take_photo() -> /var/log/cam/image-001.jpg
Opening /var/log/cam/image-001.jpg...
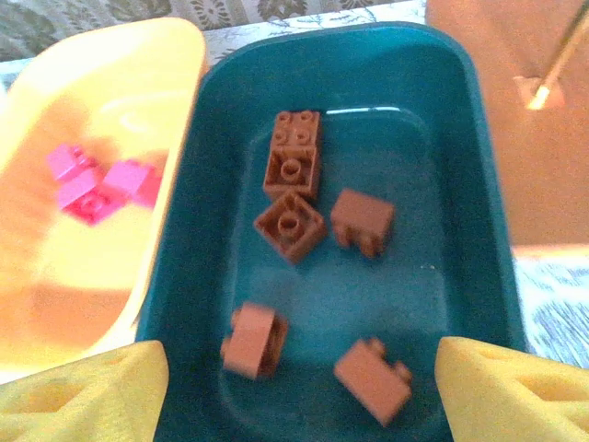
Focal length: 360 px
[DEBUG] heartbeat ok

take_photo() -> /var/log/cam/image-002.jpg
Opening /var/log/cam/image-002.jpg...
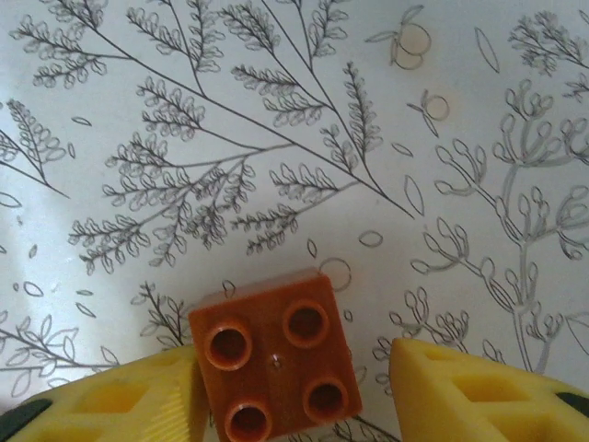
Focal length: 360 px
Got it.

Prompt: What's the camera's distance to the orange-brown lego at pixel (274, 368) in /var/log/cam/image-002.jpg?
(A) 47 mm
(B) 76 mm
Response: (B)

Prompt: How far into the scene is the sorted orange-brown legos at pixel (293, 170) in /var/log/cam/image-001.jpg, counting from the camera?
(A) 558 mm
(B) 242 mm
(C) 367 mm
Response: (B)

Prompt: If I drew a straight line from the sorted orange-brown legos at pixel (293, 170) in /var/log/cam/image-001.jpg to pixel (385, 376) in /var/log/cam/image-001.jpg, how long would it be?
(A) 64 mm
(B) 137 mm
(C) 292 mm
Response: (B)

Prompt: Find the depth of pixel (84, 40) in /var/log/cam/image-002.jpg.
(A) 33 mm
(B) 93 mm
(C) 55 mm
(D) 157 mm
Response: (B)

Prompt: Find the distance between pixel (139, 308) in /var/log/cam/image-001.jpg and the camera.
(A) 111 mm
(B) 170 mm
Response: (B)

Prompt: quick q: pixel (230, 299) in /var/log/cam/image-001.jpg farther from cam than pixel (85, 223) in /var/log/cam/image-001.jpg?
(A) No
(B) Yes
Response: (A)

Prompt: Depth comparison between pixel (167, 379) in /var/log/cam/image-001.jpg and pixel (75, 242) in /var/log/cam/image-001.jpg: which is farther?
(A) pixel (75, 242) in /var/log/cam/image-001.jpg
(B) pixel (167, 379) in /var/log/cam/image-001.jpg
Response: (A)

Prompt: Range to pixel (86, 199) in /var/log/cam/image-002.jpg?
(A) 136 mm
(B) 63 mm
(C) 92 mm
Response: (C)

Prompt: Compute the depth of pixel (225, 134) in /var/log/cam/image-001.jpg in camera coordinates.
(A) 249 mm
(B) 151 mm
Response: (A)

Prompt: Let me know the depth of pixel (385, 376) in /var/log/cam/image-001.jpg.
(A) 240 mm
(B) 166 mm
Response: (B)

